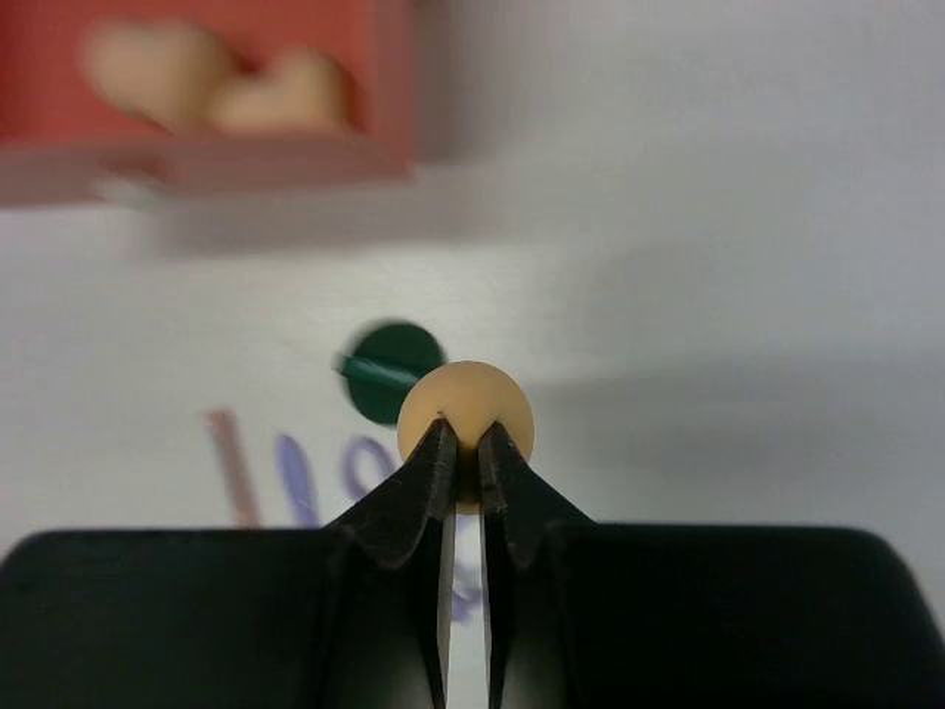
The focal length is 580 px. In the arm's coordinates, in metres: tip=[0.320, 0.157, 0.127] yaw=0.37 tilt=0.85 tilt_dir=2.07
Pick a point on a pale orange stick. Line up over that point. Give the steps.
Pale orange stick: pixel (222, 421)
Spot straight below the gripper: (467, 433)
Error right in the image ≈ -0.152 m
Error up in the image ≈ -0.017 m, ignoring height (the point only appears above the landing spot because of the viewpoint)
Image right, in the arm's axes = (cos(yaw), sin(yaw)) = (cos(0.37), sin(0.37)) = (0.932, 0.362)
Image up, in the arm's axes = (-sin(yaw), cos(yaw)) = (-0.362, 0.932)
Move = error right × image right + error up × image up = -0.152 × (0.932, 0.362) + (-0.017) × (-0.362, 0.932) = (-0.136, -0.071) m
New position = tip + move = (0.320, 0.157) + (-0.136, -0.071) = (0.184, 0.086) m
Length of the move = √((-0.136)² + (-0.071)²) = 0.153 m
Lined up before the move (within 0.02 m)? 0.153 ≥ 0.02, so no
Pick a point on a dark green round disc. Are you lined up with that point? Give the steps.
Dark green round disc: pixel (394, 353)
Spot straight below the gripper: (467, 433)
Error right in the image ≈ -0.057 m
Error up in the image ≈ 0.018 m
Image right, in the arm's axes = (cos(yaw), sin(yaw)) = (cos(0.37), sin(0.37)) = (0.932, 0.362)
Image up, in the arm's axes = (-sin(yaw), cos(yaw)) = (-0.362, 0.932)
Move = error right × image right + error up × image up = -0.057 × (0.932, 0.362) + 0.018 × (-0.362, 0.932) = (-0.060, -0.004) m
New position = tip + move = (0.320, 0.157) + (-0.060, -0.004) = (0.260, 0.153) m
Length of the move = √((-0.060)² + (-0.004)²) = 0.060 m
Lined up (within 0.02 m)? 0.060 ≥ 0.02, so no
